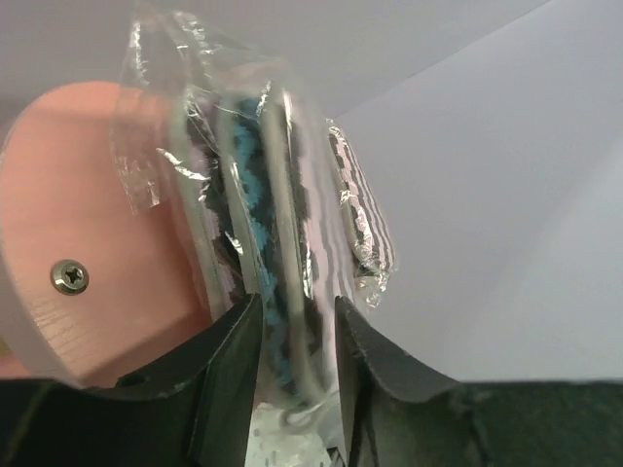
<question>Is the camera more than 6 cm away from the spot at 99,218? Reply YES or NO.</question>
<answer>YES</answer>
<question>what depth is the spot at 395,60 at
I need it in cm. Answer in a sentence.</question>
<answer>The range from the camera to the spot at 395,60 is 66.4 cm.</answer>
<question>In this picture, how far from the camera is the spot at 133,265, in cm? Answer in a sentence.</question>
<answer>The spot at 133,265 appears at a camera distance of 15.3 cm.</answer>
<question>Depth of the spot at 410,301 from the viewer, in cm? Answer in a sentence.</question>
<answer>The spot at 410,301 appears at a camera distance of 84.7 cm.</answer>
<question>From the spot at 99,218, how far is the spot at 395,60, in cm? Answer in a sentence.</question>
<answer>The vector from the spot at 99,218 to the spot at 395,60 has a length of 63.9 cm.</answer>
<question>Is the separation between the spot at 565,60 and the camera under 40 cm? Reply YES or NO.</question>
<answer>NO</answer>
